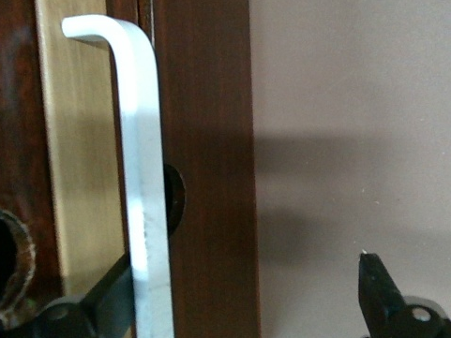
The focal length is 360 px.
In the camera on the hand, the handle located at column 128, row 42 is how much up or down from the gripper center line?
up by 3.8 inches

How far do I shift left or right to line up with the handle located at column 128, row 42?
left by 1.5 inches

